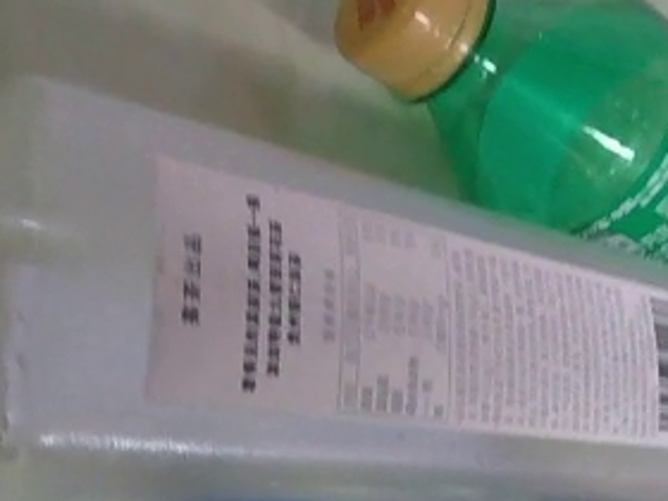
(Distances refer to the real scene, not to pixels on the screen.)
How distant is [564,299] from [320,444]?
61 millimetres

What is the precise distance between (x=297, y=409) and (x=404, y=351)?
2.2cm

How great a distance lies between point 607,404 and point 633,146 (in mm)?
60

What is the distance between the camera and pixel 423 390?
0.476 feet

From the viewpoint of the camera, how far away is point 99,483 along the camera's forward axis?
119 mm

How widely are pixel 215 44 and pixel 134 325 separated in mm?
104

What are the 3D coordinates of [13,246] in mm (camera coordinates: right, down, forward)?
(-38, 0, 112)

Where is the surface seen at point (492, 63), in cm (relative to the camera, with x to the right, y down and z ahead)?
(3.3, -3.9, 19.8)

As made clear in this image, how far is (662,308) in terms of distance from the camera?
0.632 ft

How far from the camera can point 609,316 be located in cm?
18.0

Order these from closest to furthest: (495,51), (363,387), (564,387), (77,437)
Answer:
(77,437) < (363,387) < (564,387) < (495,51)

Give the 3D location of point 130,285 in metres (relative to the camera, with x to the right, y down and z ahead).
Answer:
(-0.025, 0.004, 0.117)

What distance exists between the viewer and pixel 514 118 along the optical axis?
202 mm

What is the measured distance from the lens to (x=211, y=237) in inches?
4.96

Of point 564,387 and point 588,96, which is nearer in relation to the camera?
point 564,387

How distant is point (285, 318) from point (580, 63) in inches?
4.07

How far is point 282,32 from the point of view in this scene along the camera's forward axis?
21.8 centimetres

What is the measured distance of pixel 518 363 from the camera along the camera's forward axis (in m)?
0.160

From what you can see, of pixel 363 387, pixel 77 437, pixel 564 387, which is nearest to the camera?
pixel 77 437

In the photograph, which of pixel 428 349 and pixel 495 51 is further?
pixel 495 51

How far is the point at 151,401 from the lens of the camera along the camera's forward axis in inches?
4.59

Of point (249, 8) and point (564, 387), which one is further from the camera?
point (249, 8)

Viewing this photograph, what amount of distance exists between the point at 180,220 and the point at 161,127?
0.013 metres
